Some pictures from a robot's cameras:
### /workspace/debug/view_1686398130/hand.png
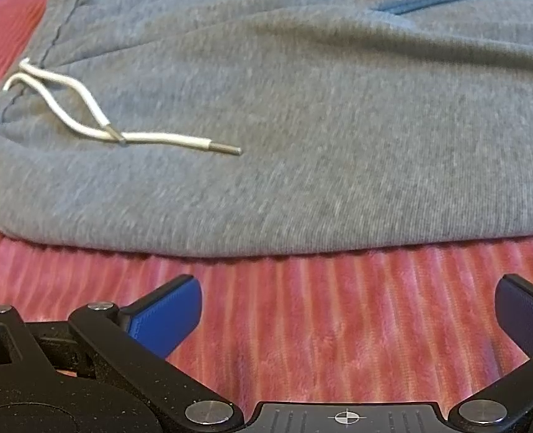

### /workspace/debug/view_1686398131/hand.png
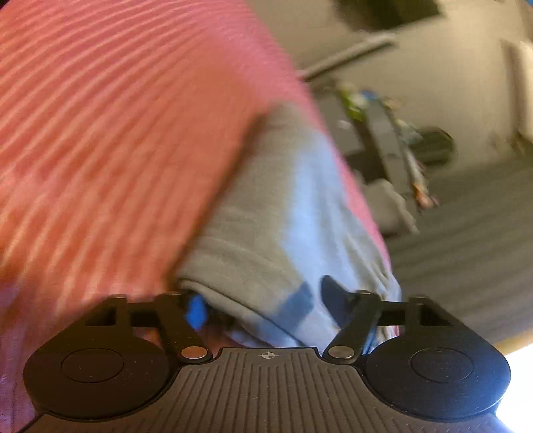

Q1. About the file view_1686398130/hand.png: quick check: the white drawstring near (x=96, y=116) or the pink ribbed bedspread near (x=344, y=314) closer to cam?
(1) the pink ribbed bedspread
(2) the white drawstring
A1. 1

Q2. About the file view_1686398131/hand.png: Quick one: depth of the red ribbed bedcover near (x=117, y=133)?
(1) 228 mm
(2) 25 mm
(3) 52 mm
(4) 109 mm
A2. 4

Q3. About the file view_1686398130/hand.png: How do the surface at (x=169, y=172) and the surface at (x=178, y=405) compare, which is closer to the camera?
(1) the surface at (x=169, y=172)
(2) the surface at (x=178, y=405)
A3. 2

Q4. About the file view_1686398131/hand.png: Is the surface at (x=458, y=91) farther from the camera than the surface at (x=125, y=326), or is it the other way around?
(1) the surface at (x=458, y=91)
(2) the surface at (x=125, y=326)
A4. 1

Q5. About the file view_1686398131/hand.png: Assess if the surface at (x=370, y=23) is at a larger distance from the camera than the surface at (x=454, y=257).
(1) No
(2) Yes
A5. 1

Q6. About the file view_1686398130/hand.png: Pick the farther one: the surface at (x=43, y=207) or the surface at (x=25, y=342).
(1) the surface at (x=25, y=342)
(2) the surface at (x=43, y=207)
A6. 2

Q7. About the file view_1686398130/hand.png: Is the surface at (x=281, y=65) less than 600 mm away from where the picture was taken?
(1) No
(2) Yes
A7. 2

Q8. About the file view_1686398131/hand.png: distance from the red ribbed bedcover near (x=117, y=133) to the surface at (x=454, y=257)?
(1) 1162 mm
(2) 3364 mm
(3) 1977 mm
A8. 3

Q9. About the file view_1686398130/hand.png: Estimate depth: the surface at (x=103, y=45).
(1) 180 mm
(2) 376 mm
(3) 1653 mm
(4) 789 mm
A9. 2

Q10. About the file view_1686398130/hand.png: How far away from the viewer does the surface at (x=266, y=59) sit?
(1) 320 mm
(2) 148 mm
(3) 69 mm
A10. 1

